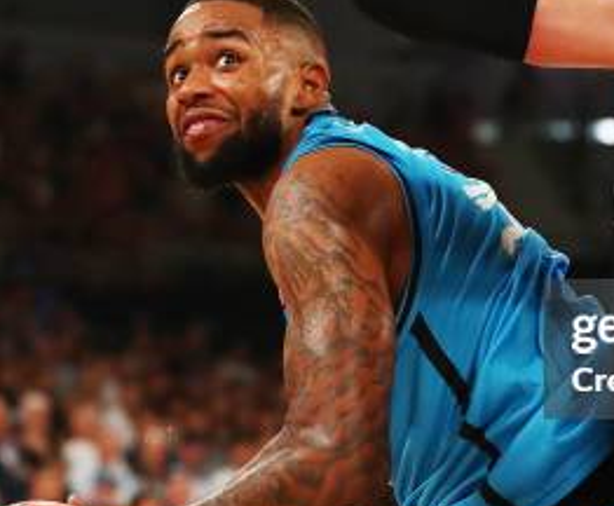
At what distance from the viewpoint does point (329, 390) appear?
10.0 feet

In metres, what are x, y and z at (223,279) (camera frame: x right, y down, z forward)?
(-0.66, 0.21, 17.66)

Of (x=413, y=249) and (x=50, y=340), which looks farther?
(x=50, y=340)

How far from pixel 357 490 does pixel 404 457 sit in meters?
0.21

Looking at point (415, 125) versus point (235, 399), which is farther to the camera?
point (415, 125)

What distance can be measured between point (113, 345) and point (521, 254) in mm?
13194

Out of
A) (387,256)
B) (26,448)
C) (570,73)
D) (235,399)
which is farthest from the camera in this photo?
(570,73)

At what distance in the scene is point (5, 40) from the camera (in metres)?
19.6

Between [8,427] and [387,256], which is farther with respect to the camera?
[8,427]

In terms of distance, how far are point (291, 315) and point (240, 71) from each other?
49 centimetres

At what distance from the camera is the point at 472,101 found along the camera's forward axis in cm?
1891

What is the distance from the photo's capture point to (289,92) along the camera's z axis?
3472 mm

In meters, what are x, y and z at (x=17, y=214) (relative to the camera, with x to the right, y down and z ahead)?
(-2.26, -0.31, 17.46)

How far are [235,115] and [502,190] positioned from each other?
46.5ft

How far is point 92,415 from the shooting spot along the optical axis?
1285cm

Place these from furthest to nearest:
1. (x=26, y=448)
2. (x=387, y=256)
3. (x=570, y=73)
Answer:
1. (x=570, y=73)
2. (x=26, y=448)
3. (x=387, y=256)

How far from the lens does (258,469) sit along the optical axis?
3.05 metres

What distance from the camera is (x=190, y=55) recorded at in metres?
3.47

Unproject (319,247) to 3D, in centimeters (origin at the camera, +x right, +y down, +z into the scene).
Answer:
(2, -1, 316)

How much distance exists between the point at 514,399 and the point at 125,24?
701 inches

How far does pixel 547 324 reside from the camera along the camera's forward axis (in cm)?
332

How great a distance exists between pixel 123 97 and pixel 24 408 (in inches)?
274

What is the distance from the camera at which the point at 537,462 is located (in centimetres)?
319
